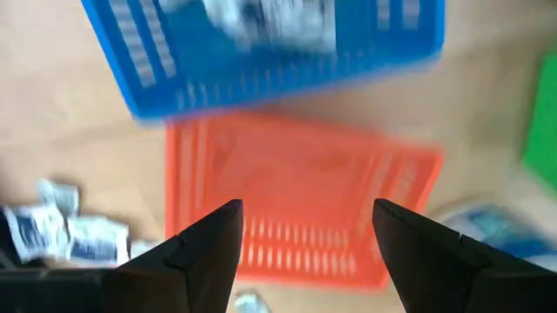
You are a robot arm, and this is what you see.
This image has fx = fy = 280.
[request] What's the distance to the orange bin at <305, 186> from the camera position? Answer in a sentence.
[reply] The depth of the orange bin at <305, 186> is 21.9cm.
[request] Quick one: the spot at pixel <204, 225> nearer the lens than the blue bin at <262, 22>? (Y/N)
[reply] Y
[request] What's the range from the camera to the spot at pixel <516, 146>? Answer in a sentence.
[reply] The z-distance from the camera to the spot at pixel <516, 146> is 21.6cm.
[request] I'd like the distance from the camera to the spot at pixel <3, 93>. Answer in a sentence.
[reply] Along the camera's viewing axis, the spot at pixel <3, 93> is 18.3cm out.
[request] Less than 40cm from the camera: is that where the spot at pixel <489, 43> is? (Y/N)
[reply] Y
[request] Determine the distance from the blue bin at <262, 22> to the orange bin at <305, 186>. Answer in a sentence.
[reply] The 3D distance between the blue bin at <262, 22> and the orange bin at <305, 186> comes to 11.9cm.
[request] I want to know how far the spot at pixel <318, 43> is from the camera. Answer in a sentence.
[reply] The spot at pixel <318, 43> sits 17.3cm from the camera.
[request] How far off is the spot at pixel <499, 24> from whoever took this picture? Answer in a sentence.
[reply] The z-distance from the camera to the spot at pixel <499, 24> is 17.8cm.
